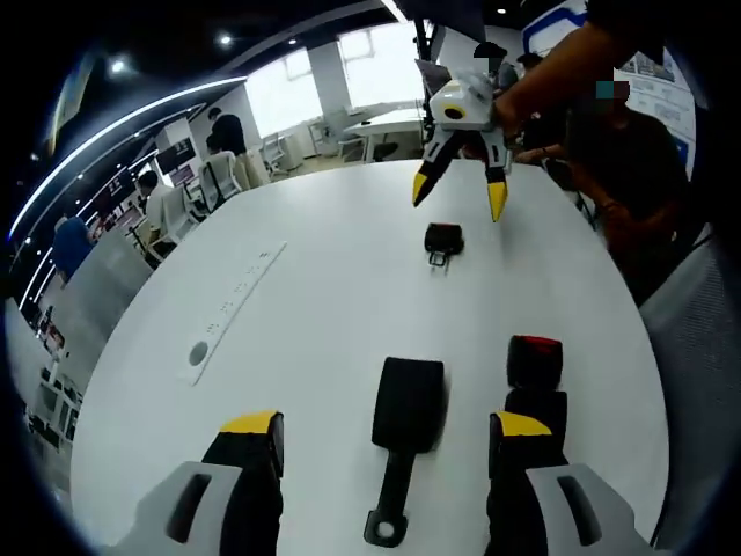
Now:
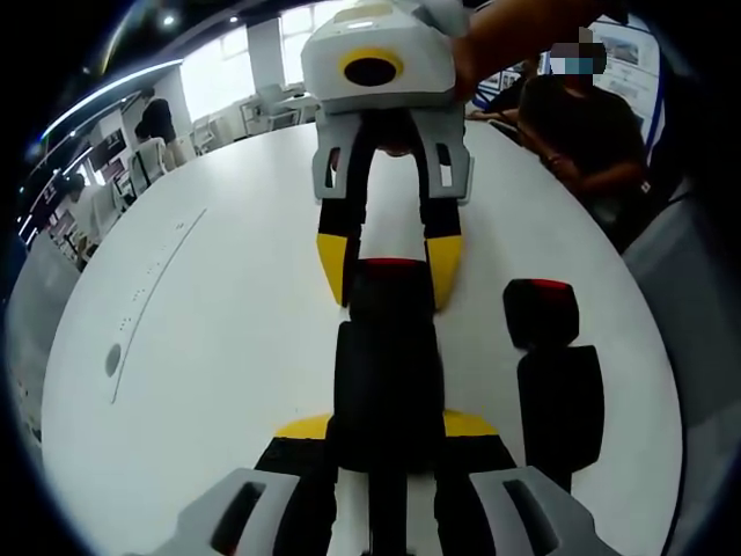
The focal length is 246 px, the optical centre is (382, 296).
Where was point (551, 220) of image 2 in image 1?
[575, 277]
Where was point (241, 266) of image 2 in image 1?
[321, 301]
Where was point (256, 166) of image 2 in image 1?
[331, 206]
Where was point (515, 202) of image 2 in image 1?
[545, 259]
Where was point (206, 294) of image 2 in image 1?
[292, 318]
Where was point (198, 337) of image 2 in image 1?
[284, 349]
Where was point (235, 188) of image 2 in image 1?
[313, 227]
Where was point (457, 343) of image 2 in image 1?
[467, 376]
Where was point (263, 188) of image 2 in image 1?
[338, 232]
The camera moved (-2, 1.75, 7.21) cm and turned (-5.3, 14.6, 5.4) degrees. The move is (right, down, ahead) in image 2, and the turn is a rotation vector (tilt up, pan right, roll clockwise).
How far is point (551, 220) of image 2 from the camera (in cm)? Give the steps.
Same point in image 1: (575, 277)
Lens distortion: too large to triangulate
Estimated depth ~ 22.9 cm
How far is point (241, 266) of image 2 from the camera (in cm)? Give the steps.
Same point in image 1: (321, 301)
Lens distortion: too large to triangulate
Estimated depth ~ 19.8 cm
